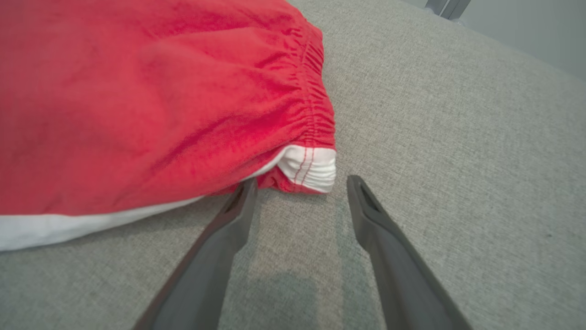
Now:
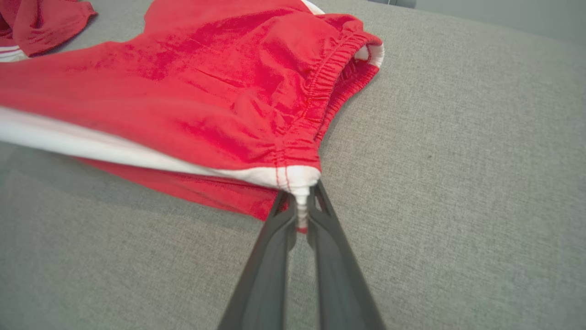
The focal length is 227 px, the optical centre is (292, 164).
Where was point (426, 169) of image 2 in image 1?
[544, 252]
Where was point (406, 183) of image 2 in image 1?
[522, 269]
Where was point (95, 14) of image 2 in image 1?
out of view
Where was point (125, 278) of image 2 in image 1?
out of view
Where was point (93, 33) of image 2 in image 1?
out of view
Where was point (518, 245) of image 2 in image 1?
out of view
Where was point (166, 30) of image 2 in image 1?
out of view
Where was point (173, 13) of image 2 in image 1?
out of view
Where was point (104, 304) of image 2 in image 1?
out of view
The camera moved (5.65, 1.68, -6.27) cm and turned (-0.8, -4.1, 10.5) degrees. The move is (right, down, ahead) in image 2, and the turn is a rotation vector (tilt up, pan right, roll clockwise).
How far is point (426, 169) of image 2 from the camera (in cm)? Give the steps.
In image 1: (544, 252)
Lens distortion: too large to triangulate
Depth: about 17.4 cm
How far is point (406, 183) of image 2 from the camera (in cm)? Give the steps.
In image 1: (522, 269)
Lens distortion: too large to triangulate
Depth: about 17.1 cm
